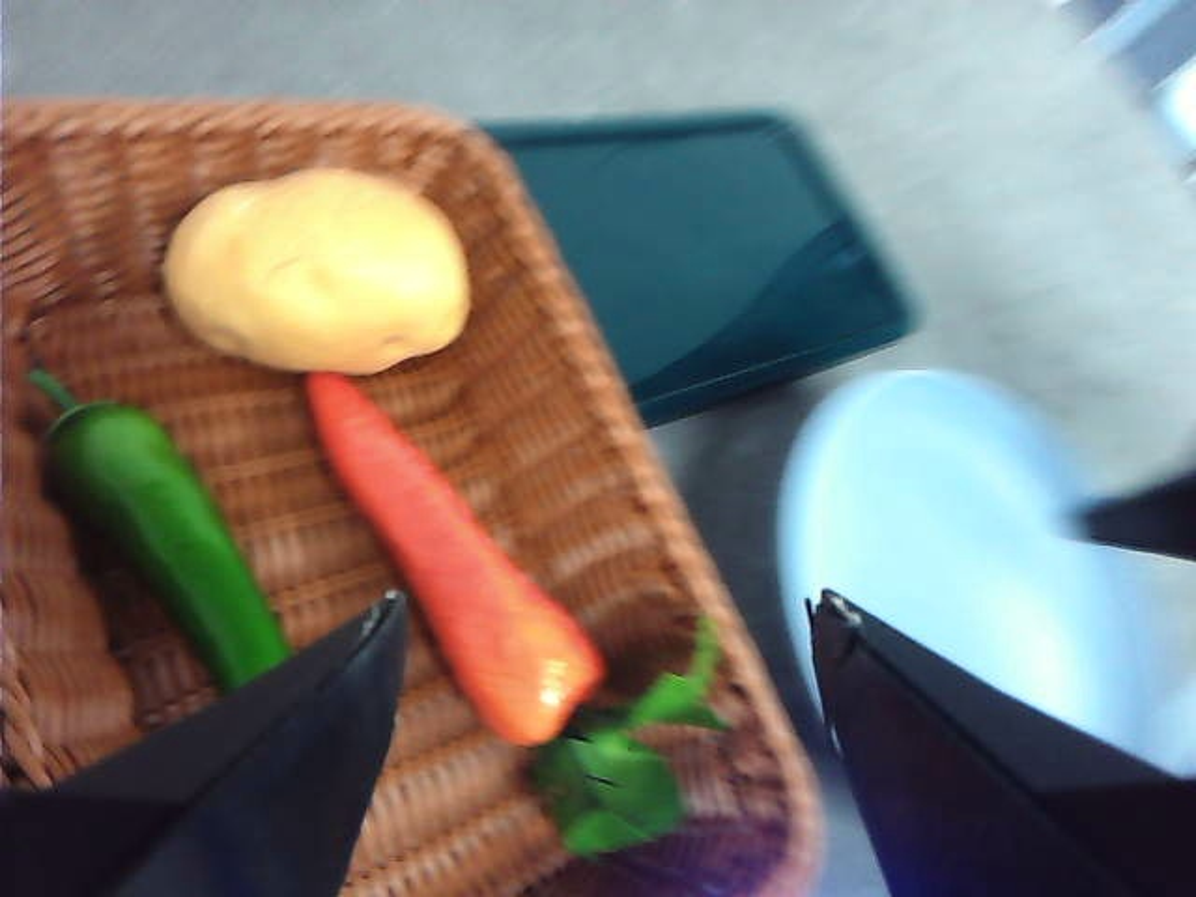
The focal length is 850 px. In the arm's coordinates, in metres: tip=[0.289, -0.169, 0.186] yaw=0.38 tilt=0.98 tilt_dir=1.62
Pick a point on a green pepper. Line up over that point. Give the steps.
Green pepper: at (122, 477)
Spot straight below the gripper: (380, 790)
Offset right in the picture ≈ -0.087 m
Offset up in the picture ≈ 0.069 m
Picture right, in the arm's axes = (cos(yaw), sin(yaw)) = (cos(0.38), sin(0.38)) = (0.929, 0.371)
Picture up, in the arm's axes = (-sin(yaw), cos(yaw)) = (-0.371, 0.929)
Move = offset right × picture right + offset up × picture up = -0.087 × (0.929, 0.371) + 0.069 × (-0.371, 0.929) = (-0.106, 0.032) m
New position = tip + move = (0.289, -0.169) + (-0.106, 0.032) = (0.183, -0.137) m
Length of the move = √((-0.106)² + 0.032²) = 0.111 m
Lined up to begin with (within 0.02 m)? 0.111 ≥ 0.02, so no
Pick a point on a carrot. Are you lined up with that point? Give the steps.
Carrot: at (455, 569)
Spot straight below the gripper: (380, 790)
Offset right in the picture ≈ 0.006 m
Offset up in the picture ≈ 0.058 m
Picture right, in the arm's axes = (cos(yaw), sin(yaw)) = (cos(0.38), sin(0.38)) = (0.929, 0.371)
Picture up, in the arm's axes = (-sin(yaw), cos(yaw)) = (-0.371, 0.929)
Move = offset right × picture right + offset up × picture up = 0.006 × (0.929, 0.371) + 0.058 × (-0.371, 0.929) = (-0.016, 0.056) m
New position = tip + move = (0.289, -0.169) + (-0.016, 0.056) = (0.273, -0.113) m
Length of the move = √((-0.016)² + 0.056²) = 0.058 m
Lined up (within 0.02 m)? 0.058 ≥ 0.02, so no
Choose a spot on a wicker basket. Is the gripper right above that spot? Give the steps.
Wicker basket: at (520, 410)
Spot straight below the gripper: (380, 790)
Offset right in the picture ≈ 0.028 m
Offset up in the picture ≈ 0.129 m
Picture right, in the arm's axes = (cos(yaw), sin(yaw)) = (cos(0.38), sin(0.38)) = (0.929, 0.371)
Picture up, in the arm's axes = (-sin(yaw), cos(yaw)) = (-0.371, 0.929)
Move = offset right × picture right + offset up × picture up = 0.028 × (0.929, 0.371) + 0.129 × (-0.371, 0.929) = (-0.022, 0.130) m
New position = tip + move = (0.289, -0.169) + (-0.022, 0.130) = (0.267, -0.039) m
Length of the move = √((-0.022)² + 0.130²) = 0.132 m
Lined up (within 0.02 m)? 0.132 ≥ 0.02, so no
